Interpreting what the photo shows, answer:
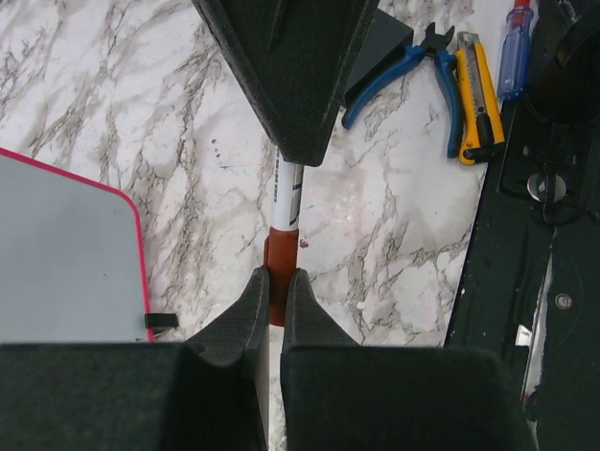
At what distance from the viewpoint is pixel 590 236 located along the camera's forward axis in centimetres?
30.5

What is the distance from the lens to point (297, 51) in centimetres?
10.3

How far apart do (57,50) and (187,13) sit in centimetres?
18.6

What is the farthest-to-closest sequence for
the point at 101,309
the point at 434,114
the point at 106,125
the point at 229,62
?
the point at 106,125
the point at 434,114
the point at 101,309
the point at 229,62

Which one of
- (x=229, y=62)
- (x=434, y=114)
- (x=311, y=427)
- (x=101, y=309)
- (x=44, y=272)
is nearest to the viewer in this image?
(x=311, y=427)

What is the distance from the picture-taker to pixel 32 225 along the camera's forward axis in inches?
10.66

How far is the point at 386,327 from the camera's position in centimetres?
31.5

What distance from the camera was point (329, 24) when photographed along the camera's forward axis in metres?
0.102

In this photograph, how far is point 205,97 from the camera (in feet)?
1.407

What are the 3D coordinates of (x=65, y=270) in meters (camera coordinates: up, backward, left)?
(-0.034, -0.281, 0.177)

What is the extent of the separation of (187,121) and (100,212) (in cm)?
14.9

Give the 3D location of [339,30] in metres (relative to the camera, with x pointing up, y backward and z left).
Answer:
(0.054, -0.103, -0.011)

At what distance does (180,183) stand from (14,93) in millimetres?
294

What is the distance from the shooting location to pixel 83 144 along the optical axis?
440 millimetres

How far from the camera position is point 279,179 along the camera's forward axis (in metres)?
0.126

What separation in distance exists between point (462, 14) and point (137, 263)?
1.382ft

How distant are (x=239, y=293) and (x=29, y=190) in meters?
0.185

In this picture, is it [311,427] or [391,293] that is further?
[391,293]

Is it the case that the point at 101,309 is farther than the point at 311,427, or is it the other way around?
the point at 101,309

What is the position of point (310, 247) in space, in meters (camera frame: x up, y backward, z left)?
(-0.020, -0.350, -0.009)

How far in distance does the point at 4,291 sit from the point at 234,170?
0.719 feet

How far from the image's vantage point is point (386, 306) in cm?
32.0
